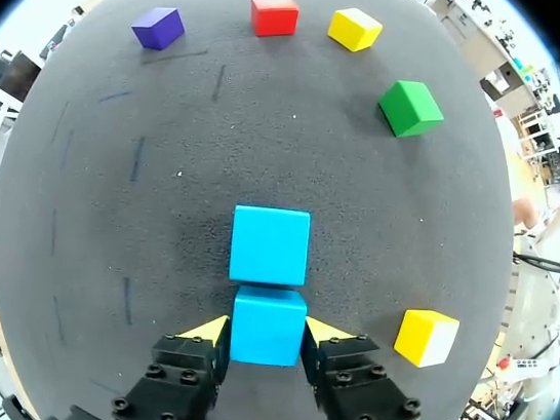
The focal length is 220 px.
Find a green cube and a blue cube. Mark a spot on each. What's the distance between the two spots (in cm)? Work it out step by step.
Green cube: pixel (411, 110), depth: about 9.0 cm
Blue cube: pixel (270, 237), depth: about 8.4 cm
Offset across the image: about 11.5 cm
Depth offset = 9.0 - 8.4 = 0.6 cm
Total distance = sqrt(offset across the image^2 + depth offset^2) = sqrt(11.5^2 + 0.6^2) = 11.5 cm
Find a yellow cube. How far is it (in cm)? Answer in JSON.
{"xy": [427, 333], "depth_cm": 8.9}
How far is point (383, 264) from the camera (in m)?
0.116
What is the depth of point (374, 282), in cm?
11.5
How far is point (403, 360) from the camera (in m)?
0.115
